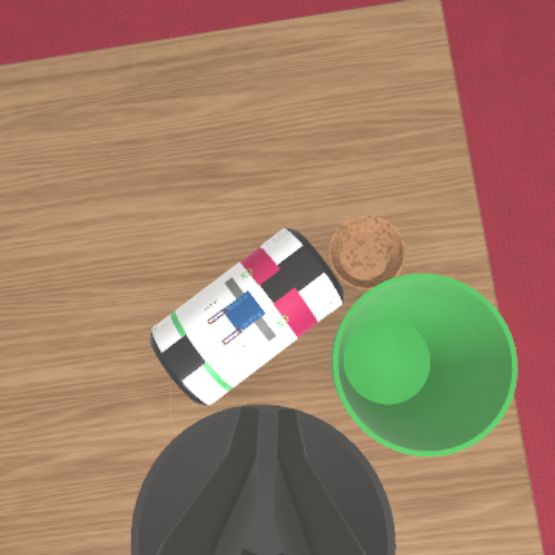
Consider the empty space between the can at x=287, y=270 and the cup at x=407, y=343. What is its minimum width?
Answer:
About 1.1cm.
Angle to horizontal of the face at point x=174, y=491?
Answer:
About 53 degrees.
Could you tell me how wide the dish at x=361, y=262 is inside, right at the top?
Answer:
About 5.2cm.
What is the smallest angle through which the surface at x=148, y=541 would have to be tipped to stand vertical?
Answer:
About 35 degrees.
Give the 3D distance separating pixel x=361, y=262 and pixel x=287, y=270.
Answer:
About 8.5cm.
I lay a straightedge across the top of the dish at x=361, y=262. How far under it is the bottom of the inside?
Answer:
About 1.4cm.
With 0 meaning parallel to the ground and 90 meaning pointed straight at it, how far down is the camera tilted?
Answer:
About 81 degrees.
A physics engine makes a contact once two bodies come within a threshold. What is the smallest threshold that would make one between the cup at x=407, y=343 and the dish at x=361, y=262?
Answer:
About 1.4cm.
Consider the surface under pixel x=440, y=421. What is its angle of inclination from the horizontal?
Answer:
About 84 degrees.
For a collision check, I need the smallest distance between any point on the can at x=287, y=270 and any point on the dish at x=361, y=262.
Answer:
About 0.7cm.
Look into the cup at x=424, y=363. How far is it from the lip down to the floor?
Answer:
About 11.3cm.
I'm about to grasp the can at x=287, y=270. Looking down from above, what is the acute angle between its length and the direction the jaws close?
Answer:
About 39 degrees.
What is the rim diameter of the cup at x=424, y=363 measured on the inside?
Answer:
About 8.8cm.
